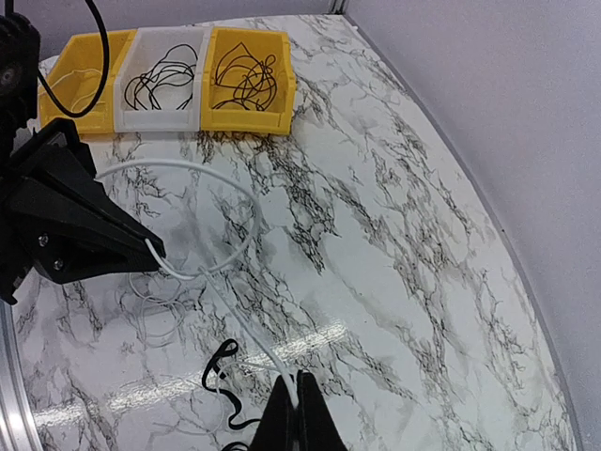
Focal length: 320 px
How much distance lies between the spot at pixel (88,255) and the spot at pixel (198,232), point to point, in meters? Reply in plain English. As the crow flies, the spot at pixel (88,255) to the spot at pixel (198,232) is 0.222 m.
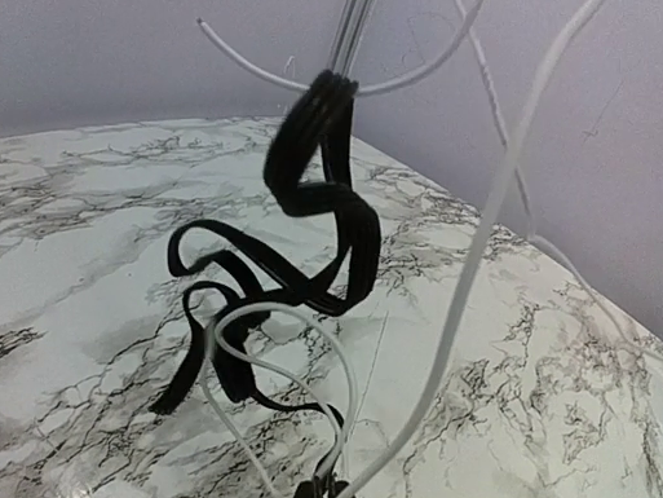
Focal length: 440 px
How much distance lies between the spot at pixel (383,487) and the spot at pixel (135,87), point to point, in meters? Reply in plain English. As the crow flies, the spot at pixel (383,487) to the spot at pixel (135,87) is 0.543 m.
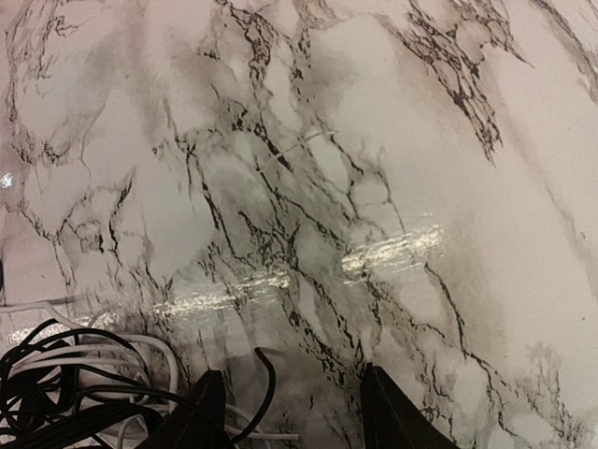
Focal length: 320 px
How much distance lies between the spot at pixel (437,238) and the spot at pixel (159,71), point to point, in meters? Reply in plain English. As the crow flies, the spot at pixel (437,238) to the spot at pixel (159,71) is 0.124 m.
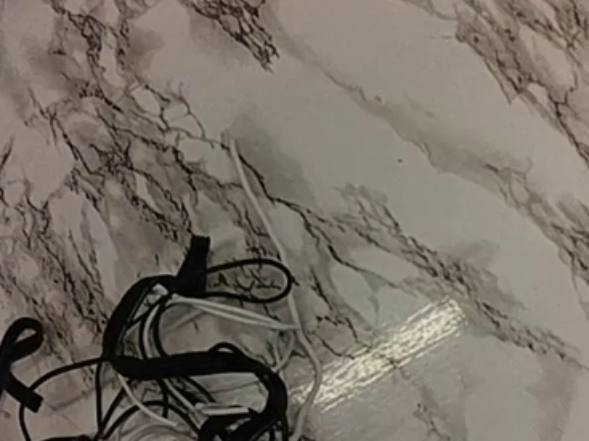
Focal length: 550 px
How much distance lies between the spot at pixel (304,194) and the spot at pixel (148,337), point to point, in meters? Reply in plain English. As the crow flies, the spot at pixel (304,194) to the spot at pixel (148,337) is 0.089 m.
